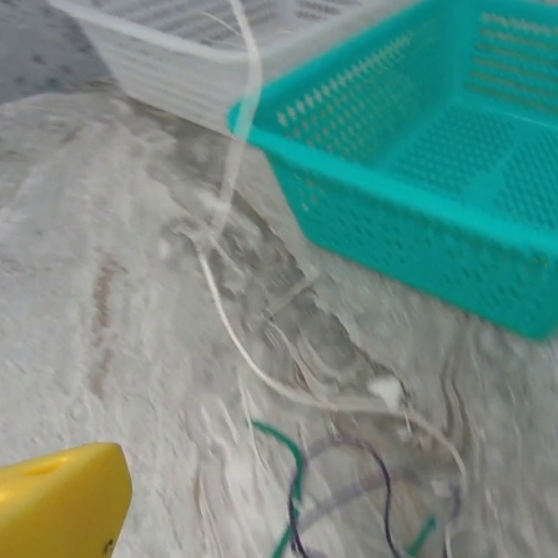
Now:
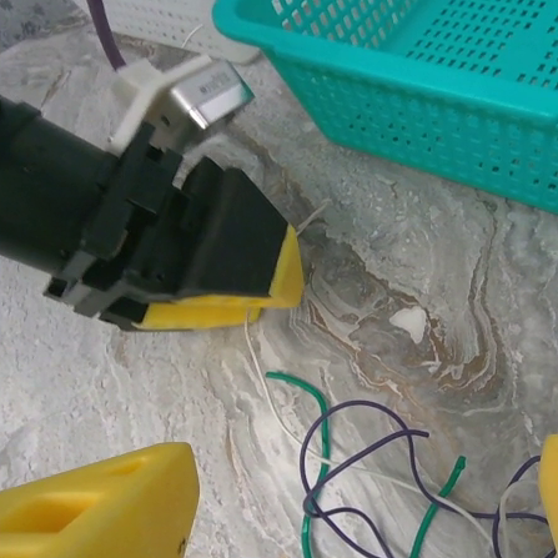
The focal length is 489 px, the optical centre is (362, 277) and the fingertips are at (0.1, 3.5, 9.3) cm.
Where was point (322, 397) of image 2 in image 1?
[297, 450]
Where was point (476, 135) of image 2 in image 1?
[450, 251]
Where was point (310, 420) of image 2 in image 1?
[283, 471]
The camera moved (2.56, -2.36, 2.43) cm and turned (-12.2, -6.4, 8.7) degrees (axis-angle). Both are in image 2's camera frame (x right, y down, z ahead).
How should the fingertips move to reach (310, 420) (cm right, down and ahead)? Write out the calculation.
Match in image 1: (283, 471)
Lens distortion: small
Without the rotation = (283, 471) rotated by (12.2, 6.4, -8.7) degrees = (362, 362)
Disparity in y = 362 - 420 = -58 px
Pixels from centre = 362 - 277 = 85 px
Depth = (focal length · move down - pixels from centre · move ahead) / disparity = (489 · (-2.36) - 85 · 2.43) / (-58) = (-1154.04 - 206.55) / (-58) = -1360.59 / (-58) = 23.5 cm
Right of the camera = (x - centre x) · depth / focal length = (310 - 362) · 23.5 / 489 = -2.5 cm
Down from the camera = (y - centre y) · depth / focal length = (420 - 277) · 23.5 / 489 = 6.9 cm
From the fingertips = (right, down, depth) - fingertips = (-2.5, 6.9, 23.5) - (0.1, 3.5, 9.3) = (-2.6, 3.4, 14.2) cm
If I closed now, would that point be between the fingertips? no
